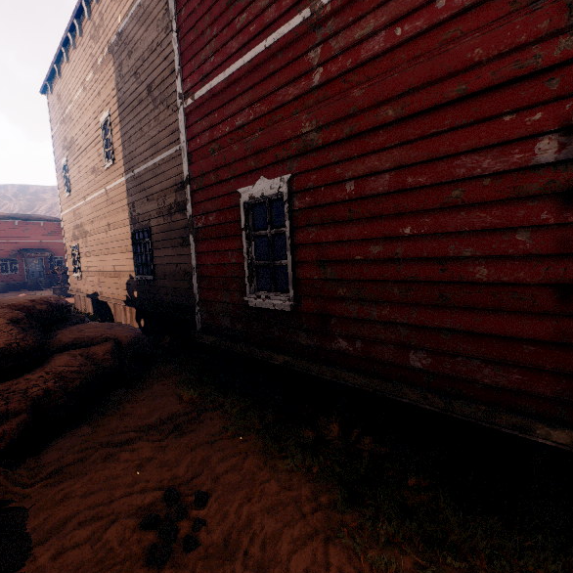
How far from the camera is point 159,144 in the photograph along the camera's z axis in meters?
7.94

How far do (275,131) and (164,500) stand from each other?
170 inches

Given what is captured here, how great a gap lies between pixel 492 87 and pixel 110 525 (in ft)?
16.2

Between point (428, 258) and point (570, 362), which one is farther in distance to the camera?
point (428, 258)

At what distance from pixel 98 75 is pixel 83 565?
514 inches

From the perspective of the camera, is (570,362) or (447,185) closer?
(570,362)

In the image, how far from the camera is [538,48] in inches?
85.3

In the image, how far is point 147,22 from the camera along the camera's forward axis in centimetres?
766

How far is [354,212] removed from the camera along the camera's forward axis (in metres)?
3.31

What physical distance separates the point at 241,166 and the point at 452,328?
3.43 meters

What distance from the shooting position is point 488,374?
2.64 metres

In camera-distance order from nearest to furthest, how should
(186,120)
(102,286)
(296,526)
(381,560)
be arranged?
(381,560) → (296,526) → (186,120) → (102,286)

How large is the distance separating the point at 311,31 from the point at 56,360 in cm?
593

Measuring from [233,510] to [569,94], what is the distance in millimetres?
4265

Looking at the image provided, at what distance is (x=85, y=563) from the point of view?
101 inches

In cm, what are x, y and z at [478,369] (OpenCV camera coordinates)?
(163, 70, 269)

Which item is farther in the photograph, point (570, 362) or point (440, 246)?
point (440, 246)

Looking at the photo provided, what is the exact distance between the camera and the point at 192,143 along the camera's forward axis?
5283 mm

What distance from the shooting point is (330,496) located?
3.11 m

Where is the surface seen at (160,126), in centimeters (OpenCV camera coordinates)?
(-318, -406, 780)

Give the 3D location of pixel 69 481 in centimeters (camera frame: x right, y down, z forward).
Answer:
(-242, 217, 351)

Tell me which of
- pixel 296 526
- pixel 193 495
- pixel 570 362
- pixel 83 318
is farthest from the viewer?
pixel 83 318

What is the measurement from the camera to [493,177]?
96.3 inches
